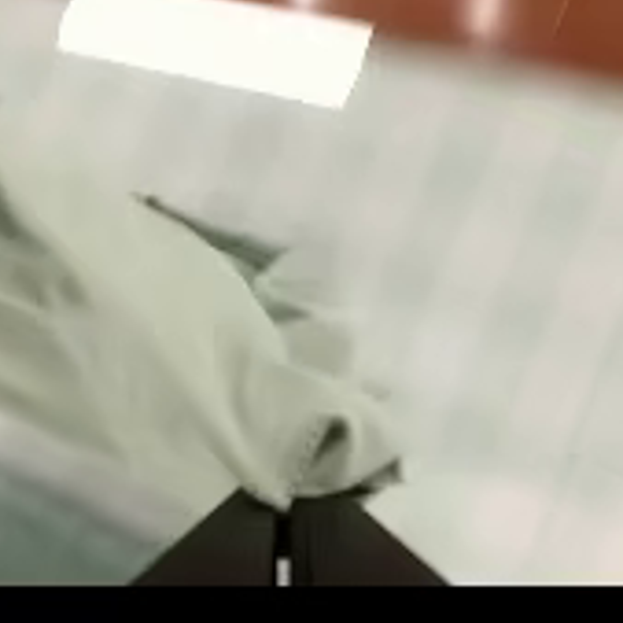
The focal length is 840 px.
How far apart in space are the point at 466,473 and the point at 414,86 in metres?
0.261

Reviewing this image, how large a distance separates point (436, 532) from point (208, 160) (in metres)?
0.305

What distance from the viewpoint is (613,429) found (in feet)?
1.636

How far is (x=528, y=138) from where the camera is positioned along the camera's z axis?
0.549m

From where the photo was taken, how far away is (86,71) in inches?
26.38

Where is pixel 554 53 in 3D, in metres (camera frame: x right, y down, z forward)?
(0.161, -0.171, 0.569)

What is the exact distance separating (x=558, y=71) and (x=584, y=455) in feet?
0.815

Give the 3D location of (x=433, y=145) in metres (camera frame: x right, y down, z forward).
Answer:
(0.081, -0.110, 0.567)

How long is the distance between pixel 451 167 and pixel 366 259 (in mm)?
82

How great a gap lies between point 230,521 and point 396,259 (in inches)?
16.40

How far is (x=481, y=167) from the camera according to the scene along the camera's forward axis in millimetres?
554

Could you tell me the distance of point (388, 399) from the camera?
53.7cm

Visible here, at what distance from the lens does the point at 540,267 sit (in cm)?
53.1

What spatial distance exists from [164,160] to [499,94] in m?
0.244

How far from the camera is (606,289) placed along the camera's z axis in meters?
0.516

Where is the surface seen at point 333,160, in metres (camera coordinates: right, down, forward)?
(0.015, -0.105, 0.586)

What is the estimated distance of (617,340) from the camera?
509mm

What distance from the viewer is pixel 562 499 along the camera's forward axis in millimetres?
496
